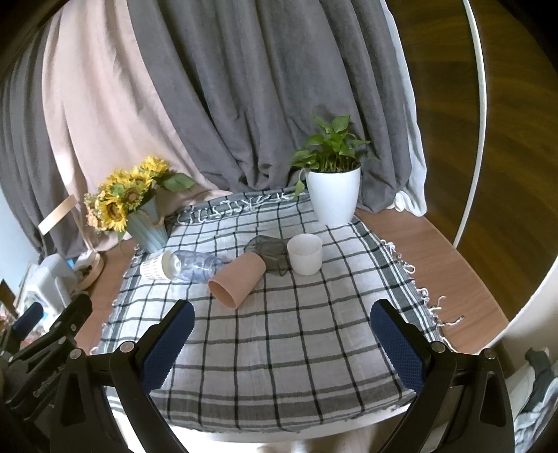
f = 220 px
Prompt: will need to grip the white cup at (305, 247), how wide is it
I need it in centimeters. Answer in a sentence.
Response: The breadth of the white cup at (305, 247) is about 6.3 cm.

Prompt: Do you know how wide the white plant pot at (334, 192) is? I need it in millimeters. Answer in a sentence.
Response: In reality, the white plant pot at (334, 192) is 116 mm wide.

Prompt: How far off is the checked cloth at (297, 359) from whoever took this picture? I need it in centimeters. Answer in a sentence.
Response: The distance from the camera to the checked cloth at (297, 359) is 29.3 cm.

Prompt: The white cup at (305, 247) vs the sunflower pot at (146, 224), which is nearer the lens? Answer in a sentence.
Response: Of the white cup at (305, 247) and the sunflower pot at (146, 224), the camera is closer to the white cup.

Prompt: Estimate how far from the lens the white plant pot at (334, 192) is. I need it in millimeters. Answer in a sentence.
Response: From the lens, the white plant pot at (334, 192) is about 474 mm away.

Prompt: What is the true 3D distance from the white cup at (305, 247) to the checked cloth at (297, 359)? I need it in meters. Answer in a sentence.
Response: The straight-line distance between the white cup at (305, 247) and the checked cloth at (297, 359) is 0.206 m.

